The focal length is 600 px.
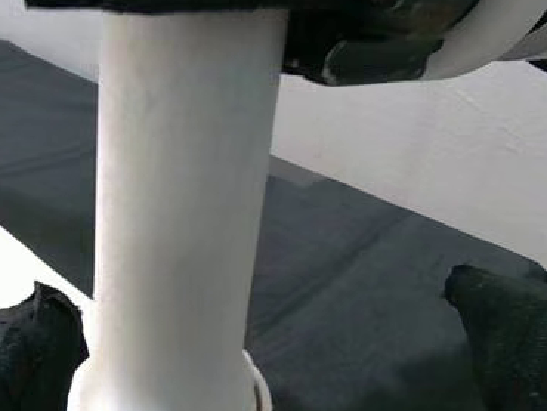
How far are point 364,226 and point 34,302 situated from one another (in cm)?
36.3

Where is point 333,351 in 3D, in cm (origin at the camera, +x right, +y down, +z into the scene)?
(2.9, 7.1, 29.0)

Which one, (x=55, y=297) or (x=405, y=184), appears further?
(x=405, y=184)

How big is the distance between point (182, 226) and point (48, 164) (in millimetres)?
319

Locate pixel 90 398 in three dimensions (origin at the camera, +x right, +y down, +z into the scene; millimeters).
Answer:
(-51, 54, 161)

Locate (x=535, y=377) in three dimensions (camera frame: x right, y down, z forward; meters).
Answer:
(0.035, 0.023, 0.082)

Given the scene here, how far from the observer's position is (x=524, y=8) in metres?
0.117

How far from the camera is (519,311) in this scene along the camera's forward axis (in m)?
0.090

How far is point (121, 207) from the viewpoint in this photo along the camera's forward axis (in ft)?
0.447

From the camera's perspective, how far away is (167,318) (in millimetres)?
145

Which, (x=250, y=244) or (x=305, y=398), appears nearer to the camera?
(x=250, y=244)

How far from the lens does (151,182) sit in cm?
13.0

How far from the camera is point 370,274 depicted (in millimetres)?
375

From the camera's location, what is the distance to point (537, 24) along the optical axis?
0.131m

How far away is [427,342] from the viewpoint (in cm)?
31.8

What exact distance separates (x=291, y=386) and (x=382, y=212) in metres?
0.233

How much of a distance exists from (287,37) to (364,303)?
0.234 m

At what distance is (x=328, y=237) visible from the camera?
411 millimetres

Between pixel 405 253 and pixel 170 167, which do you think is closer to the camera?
pixel 170 167

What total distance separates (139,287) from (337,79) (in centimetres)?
6.6

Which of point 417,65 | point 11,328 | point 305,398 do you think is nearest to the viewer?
point 11,328

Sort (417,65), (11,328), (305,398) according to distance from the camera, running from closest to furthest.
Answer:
(11,328) → (417,65) → (305,398)

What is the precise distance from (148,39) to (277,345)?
19.7 cm
